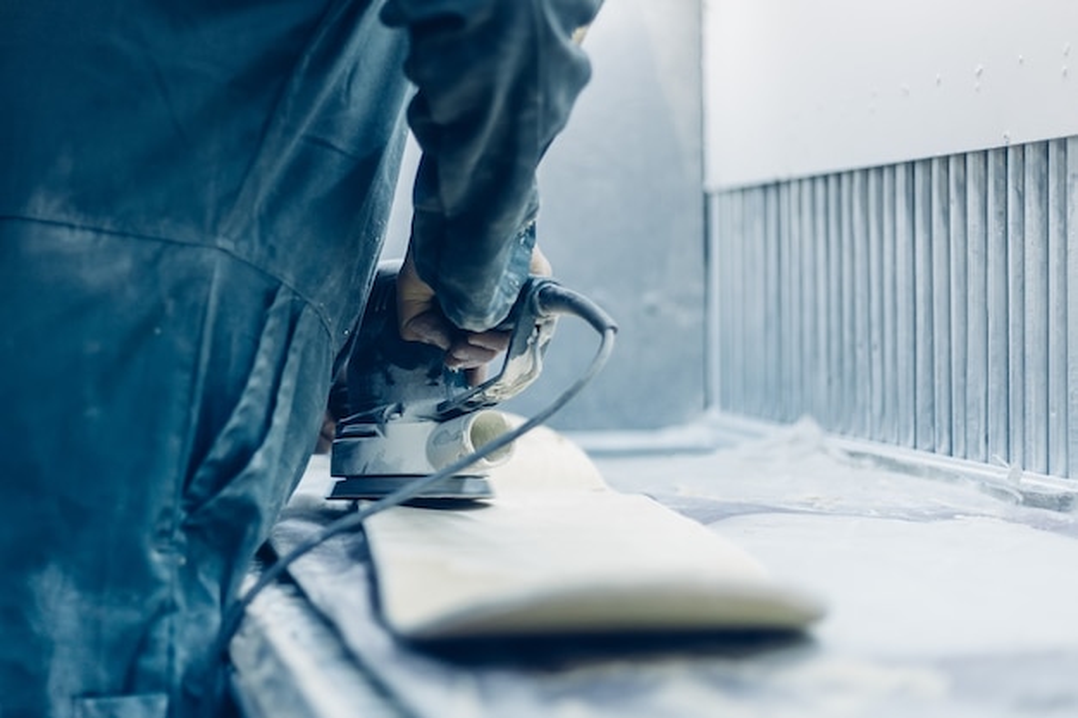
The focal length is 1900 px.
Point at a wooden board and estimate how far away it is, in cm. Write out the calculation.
Position in the image: (567, 560)
Opposite edges: (371, 546), (822, 608)
Apparent size = sqrt((822 - 371)^2 + (608 - 546)^2) = 455 px
Real size ≈ 32.0 cm
Distance = focal length * real size / apparent size = 1900 * 32.0 / 455 = 133.6 cm
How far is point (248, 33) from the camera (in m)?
1.487
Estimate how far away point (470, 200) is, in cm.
147.8
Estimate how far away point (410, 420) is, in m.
1.758
